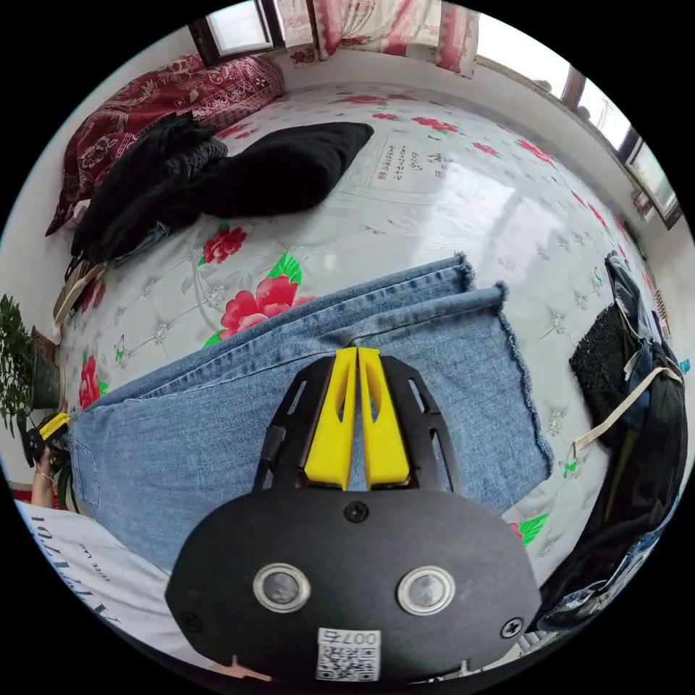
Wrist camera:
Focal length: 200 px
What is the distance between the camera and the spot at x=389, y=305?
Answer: The spot at x=389, y=305 sits about 0.219 m away.
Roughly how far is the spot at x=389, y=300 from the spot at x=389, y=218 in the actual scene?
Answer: Around 0.156 m, point to point.
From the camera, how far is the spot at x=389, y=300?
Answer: Estimated at 0.220 m.
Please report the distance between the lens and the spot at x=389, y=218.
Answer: The camera is 0.268 m from the spot at x=389, y=218.
